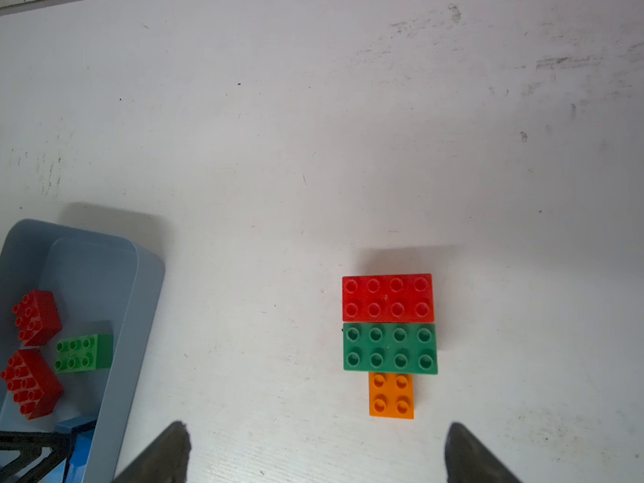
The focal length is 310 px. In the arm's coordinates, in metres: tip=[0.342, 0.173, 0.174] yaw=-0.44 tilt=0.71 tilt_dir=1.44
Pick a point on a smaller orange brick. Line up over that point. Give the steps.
Smaller orange brick: at (391, 395)
Going straight down, the gripper lands at: (362, 374)
Gap right in the image ≈ 0.023 m
Gap up in the image ≈ -0.010 m
Image right, in the arm's axes = (cos(yaw), sin(yaw)) = (cos(-0.44), sin(-0.44)) = (0.905, -0.426)
Image up, in the arm's axes = (-sin(yaw), cos(yaw)) = (0.426, 0.905)
Move = gap right * image right + gap up * image up = 0.023 * (0.905, -0.426) + (-0.010) * (0.426, 0.905) = (0.017, -0.019) m
New position = tip + move = (0.342, 0.173) + (0.017, -0.019) = (0.359, 0.154) m
Length of the move = sqrt(0.017^2 + (-0.019)^2) = 0.025 m
Lined up before the move (within 0.02 m)? 0.025 >= 0.02, so no
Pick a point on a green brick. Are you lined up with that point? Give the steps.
Green brick: at (382, 347)
Going straight down, the gripper lands at: (362, 374)
Gap right in the image ≈ 0.018 m
Gap up in the image ≈ 0.022 m
Image right, in the arm's axes = (cos(yaw), sin(yaw)) = (cos(-0.44), sin(-0.44)) = (0.905, -0.426)
Image up, in the arm's axes = (-sin(yaw), cos(yaw)) = (0.426, 0.905)
Move = gap right * image right + gap up * image up = 0.018 * (0.905, -0.426) + 0.022 * (0.426, 0.905) = (0.026, 0.012) m
New position = tip + move = (0.342, 0.173) + (0.026, 0.012) = (0.368, 0.185) m
Length of the move = sqrt(0.026^2 + 0.012^2) = 0.029 m
Lined up (within 0.02 m)? 0.029 >= 0.02, so no
